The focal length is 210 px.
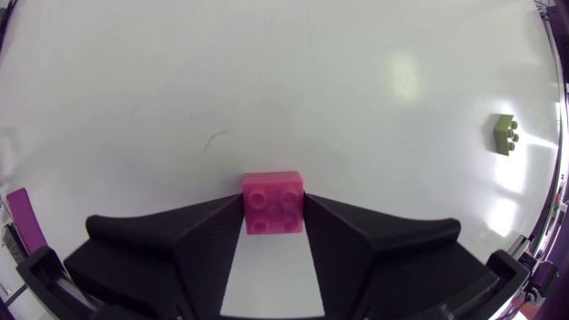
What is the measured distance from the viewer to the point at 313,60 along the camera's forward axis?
11.1 centimetres

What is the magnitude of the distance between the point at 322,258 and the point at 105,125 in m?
0.162

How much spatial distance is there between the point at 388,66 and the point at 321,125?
2.41 inches

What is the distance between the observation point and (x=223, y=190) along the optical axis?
0.124 meters

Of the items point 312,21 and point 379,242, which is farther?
point 312,21

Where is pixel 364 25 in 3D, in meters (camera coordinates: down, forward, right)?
(-0.085, 0.106, 0.054)

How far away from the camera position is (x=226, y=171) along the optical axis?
12.1 cm

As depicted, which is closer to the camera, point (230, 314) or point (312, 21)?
point (312, 21)

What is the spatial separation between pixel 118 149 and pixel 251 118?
100 millimetres

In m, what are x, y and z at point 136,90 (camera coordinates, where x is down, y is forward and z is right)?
(-0.045, 0.107, -0.098)

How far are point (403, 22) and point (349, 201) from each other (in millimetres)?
133

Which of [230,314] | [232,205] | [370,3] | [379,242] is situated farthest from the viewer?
[230,314]

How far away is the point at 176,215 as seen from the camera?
0.055 m

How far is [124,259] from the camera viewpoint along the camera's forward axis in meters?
0.033

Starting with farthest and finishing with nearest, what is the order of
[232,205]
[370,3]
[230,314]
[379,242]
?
[230,314] > [370,3] > [232,205] > [379,242]

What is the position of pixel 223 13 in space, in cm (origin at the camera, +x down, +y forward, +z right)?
(-9.0, 10.0, -3.7)

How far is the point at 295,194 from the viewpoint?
9.8cm

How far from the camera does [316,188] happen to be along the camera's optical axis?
0.417ft

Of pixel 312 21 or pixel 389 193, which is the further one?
pixel 389 193

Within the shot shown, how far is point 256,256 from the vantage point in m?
0.136

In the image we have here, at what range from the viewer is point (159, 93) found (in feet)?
0.356

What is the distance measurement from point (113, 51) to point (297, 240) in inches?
7.58

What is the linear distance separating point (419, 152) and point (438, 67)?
0.222ft
